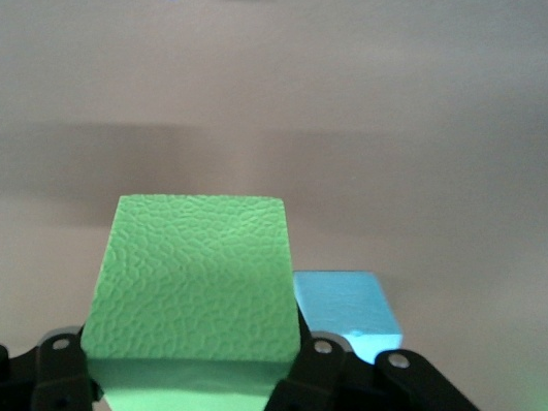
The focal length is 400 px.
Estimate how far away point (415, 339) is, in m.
0.342
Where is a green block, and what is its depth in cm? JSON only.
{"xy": [190, 325], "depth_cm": 10.6}
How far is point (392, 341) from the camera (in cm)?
24.6
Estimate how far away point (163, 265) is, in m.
0.121
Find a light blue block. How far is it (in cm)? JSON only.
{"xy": [342, 303], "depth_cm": 26.8}
